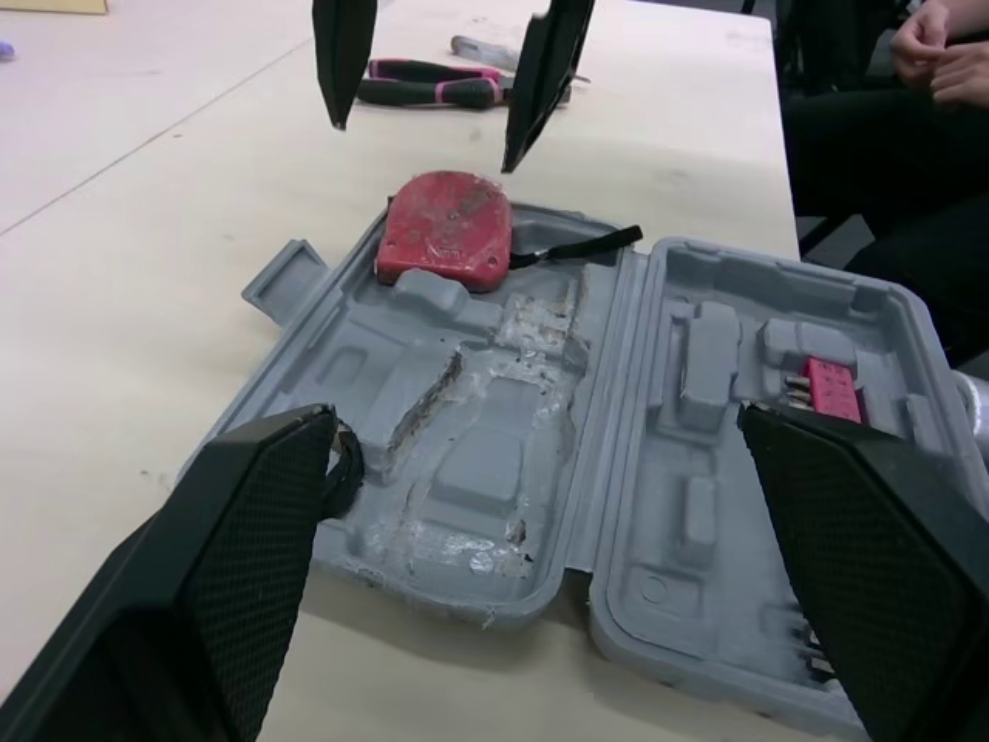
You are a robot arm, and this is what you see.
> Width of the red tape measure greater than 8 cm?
no
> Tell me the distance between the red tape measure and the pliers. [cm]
Estimated: 23.1 cm.
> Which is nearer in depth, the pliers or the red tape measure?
The red tape measure, by the look of it.
